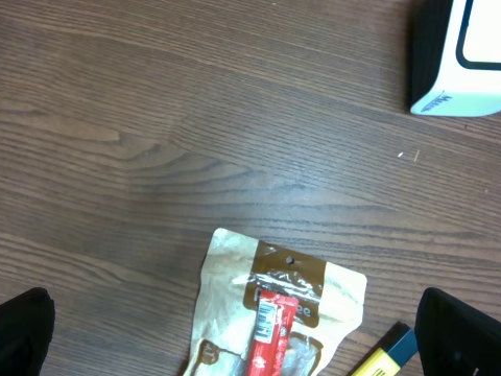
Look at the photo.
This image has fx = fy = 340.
1. If the packet located at 251,266 stays perfectly still, does the gripper have to move to the right to line up with it?
(A) Yes
(B) No
(A)
2. moving the gripper 30cm forward: do the fingertips end up short of the packet located at 251,266?
(A) No
(B) Yes
(A)
3. Horizontal direction for moving the yellow highlighter located at 389,358 to the packet located at 251,266? (left/right)
(A) right
(B) left
(B)
4. Tell me whether the packet located at 251,266 needs to go down or up in the image to reach the yellow highlighter located at 389,358.
(A) down
(B) up
(A)
